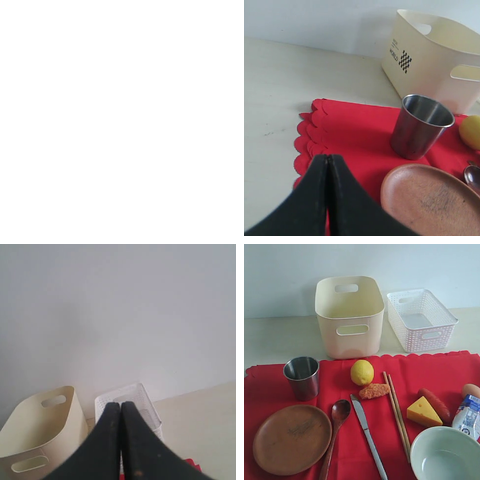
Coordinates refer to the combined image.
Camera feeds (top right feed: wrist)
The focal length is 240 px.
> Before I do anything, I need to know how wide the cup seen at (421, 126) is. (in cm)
Around 6.7 cm
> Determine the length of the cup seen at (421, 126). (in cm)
Around 9.7 cm
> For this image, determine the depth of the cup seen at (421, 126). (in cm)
Around 33.0 cm
